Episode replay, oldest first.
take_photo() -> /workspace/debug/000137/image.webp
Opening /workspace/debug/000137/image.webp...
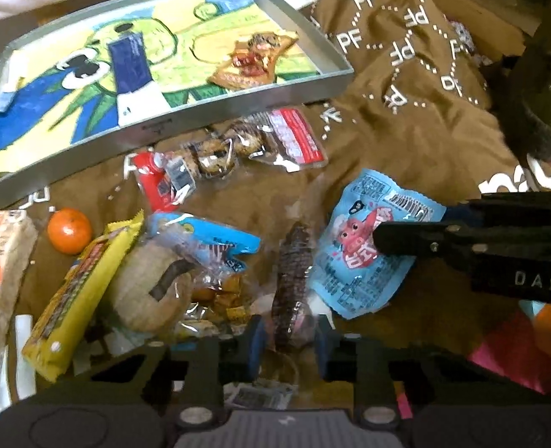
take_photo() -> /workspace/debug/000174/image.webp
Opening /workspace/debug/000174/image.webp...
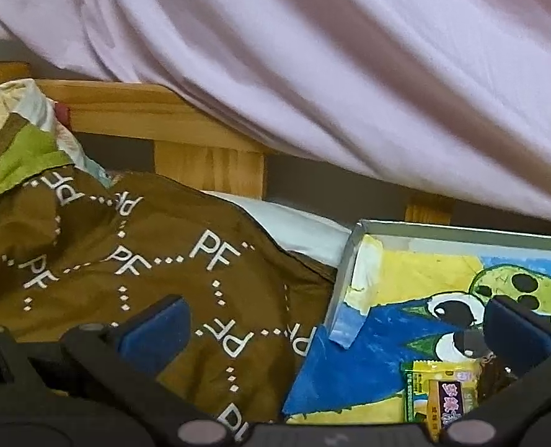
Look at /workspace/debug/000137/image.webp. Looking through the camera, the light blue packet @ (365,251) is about 18cm away.
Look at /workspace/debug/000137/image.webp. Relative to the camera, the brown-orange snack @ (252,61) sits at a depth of 28cm.
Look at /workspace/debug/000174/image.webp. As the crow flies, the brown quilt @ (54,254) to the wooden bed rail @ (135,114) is 19cm.
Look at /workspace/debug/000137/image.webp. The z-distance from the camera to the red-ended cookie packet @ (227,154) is 23cm.
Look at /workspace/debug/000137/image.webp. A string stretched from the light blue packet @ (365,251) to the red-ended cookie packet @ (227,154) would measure 13cm.
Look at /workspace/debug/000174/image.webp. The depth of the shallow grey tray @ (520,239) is 39cm.
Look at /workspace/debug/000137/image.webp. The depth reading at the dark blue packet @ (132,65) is 27cm.
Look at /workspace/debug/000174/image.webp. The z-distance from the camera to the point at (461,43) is 34cm.
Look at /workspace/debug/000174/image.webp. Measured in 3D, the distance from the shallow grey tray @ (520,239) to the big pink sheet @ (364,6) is 25cm.
